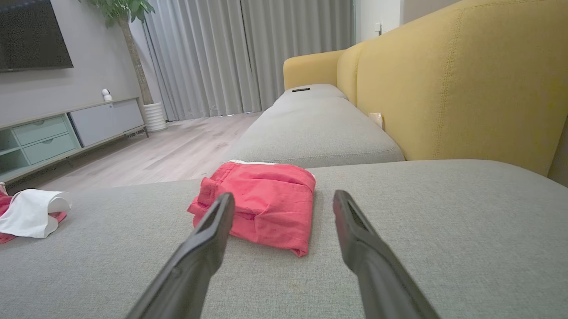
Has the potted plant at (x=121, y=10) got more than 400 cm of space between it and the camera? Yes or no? No
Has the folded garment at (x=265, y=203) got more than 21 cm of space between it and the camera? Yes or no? Yes
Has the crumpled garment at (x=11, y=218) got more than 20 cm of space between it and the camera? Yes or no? Yes
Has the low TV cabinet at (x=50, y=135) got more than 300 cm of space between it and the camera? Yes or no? No
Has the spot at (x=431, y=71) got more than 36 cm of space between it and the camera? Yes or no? Yes
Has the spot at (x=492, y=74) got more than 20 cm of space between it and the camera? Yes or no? Yes
